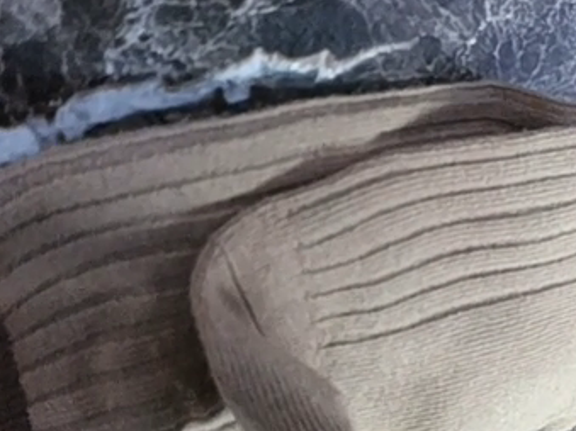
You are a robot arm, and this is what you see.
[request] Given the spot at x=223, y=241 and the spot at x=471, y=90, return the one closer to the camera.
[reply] spot at x=223, y=241
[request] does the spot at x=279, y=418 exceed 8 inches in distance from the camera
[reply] nope
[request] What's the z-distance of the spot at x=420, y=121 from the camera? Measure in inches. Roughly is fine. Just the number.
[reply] 4
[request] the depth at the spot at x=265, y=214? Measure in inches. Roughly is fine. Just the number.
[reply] 4
